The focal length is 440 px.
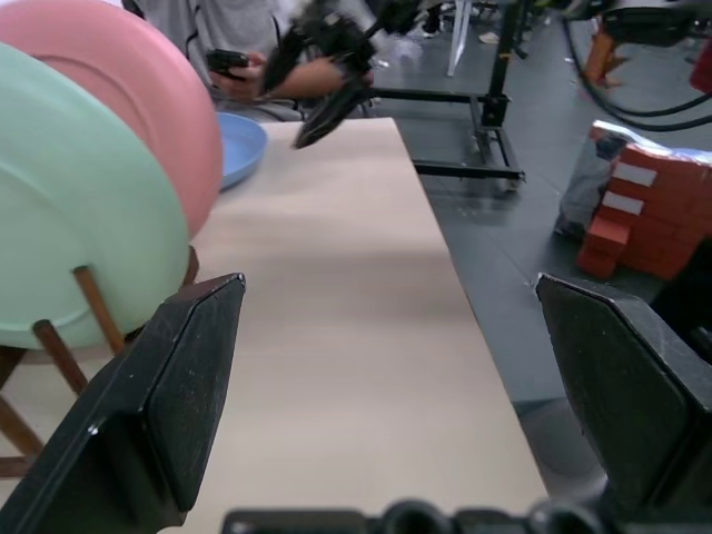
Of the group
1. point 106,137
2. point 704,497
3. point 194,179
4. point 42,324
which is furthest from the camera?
point 194,179

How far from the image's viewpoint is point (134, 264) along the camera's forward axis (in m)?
0.247

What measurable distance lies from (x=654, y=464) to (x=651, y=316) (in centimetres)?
2.4

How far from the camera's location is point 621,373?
0.237 feet

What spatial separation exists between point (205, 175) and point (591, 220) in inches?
54.41

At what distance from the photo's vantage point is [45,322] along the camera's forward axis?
255 millimetres

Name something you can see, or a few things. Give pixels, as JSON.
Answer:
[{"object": "person", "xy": [251, 50]}]

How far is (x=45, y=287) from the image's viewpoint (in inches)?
9.85

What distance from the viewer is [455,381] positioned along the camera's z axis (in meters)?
0.288

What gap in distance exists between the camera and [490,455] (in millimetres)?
249

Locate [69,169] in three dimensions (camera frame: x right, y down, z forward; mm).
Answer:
(-134, -47, 206)

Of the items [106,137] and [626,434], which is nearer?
[626,434]

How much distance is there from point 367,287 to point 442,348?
0.265 feet

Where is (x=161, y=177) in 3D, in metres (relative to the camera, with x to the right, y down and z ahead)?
(-0.101, -0.048, 0.230)

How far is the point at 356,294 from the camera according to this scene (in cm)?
35.0

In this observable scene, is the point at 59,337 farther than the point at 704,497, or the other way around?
the point at 59,337

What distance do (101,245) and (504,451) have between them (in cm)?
25.1

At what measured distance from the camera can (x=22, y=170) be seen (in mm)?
203
